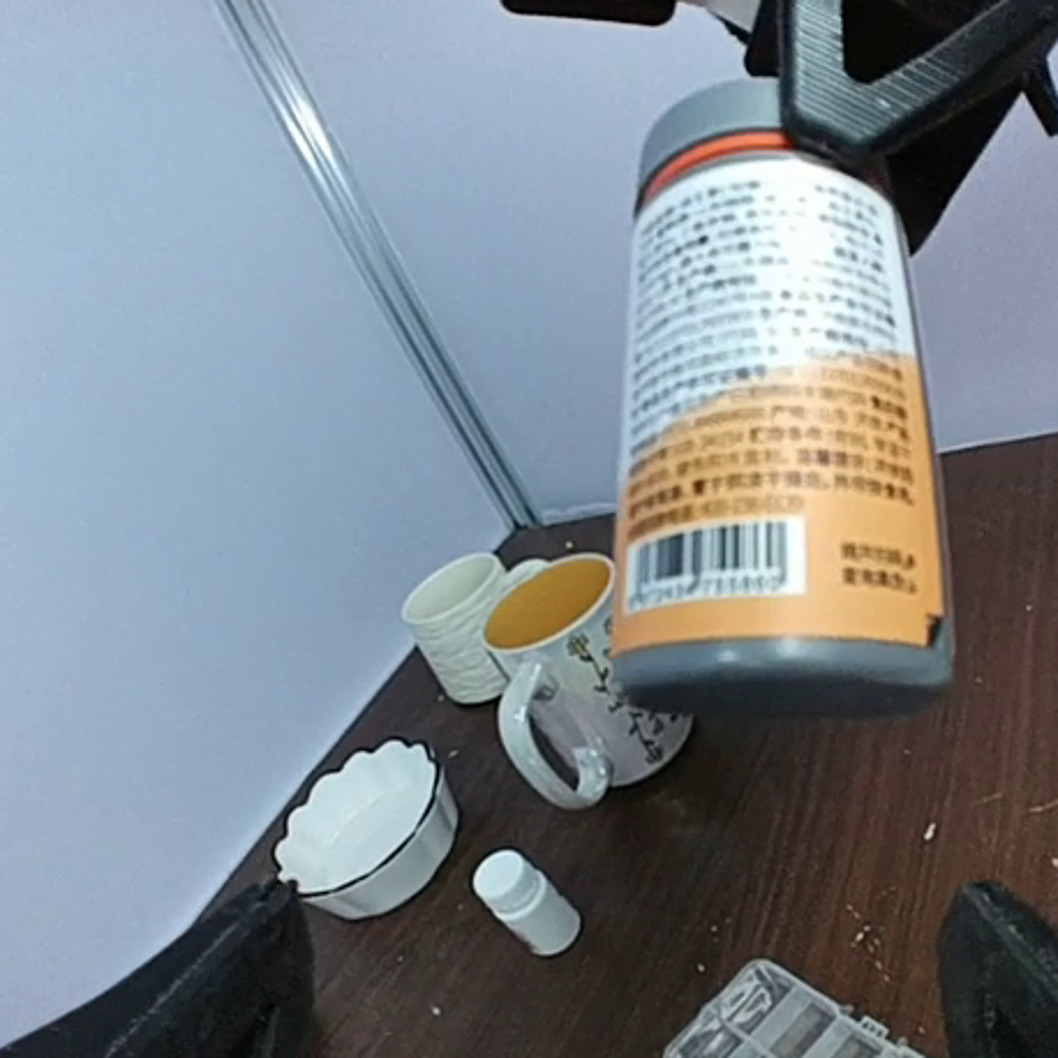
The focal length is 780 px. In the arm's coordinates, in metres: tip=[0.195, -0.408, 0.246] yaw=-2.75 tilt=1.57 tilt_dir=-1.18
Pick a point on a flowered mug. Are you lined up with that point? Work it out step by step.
Flowered mug: pixel (585, 724)
Going straight down, the gripper lands: below the image
Offset right in the image ≈ -0.100 m
Offset up in the image ≈ 0.277 m
Image right, in the arm's axes = (cos(yaw), sin(yaw)) = (cos(-2.75), sin(-2.75)) = (-0.924, -0.382)
Image up, in the arm's axes = (-sin(yaw), cos(yaw)) = (0.382, -0.924)
Move = offset right × image right + offset up × image up = -0.100 × (-0.924, -0.382) + 0.277 × (0.382, -0.924) = (0.198, -0.218) m
New position = tip + move = (0.195, -0.408) + (0.198, -0.218) = (0.393, -0.626) m
Distance to move = √(0.198² + (-0.218)²) = 0.294 m
Lined up (within 0.02 m)? 0.294 ≥ 0.02, so no
